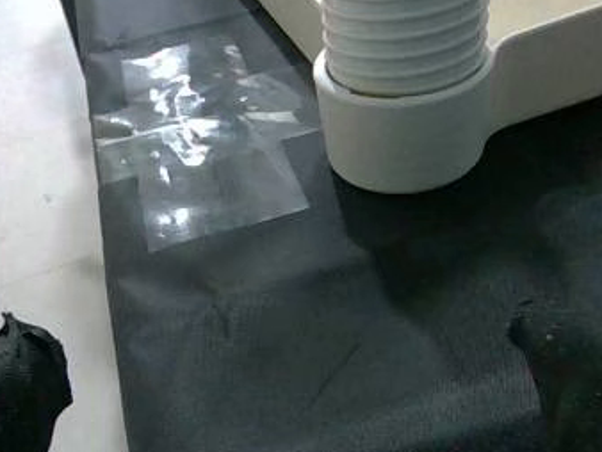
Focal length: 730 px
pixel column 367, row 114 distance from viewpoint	8.3 inches
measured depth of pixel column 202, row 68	12.6 inches
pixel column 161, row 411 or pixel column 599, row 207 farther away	pixel column 599, row 207
